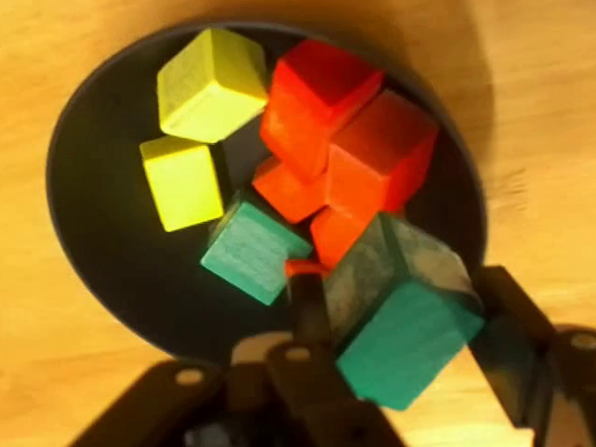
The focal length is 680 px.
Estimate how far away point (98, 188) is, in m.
0.280
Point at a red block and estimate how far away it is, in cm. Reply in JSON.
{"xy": [382, 150], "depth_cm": 25.3}
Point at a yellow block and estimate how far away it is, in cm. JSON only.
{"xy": [213, 85], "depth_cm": 24.3}
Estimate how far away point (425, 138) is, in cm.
25.8
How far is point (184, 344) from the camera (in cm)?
29.8
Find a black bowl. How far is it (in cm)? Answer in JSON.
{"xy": [134, 261], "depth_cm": 30.0}
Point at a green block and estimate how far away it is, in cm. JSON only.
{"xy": [258, 243], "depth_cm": 29.9}
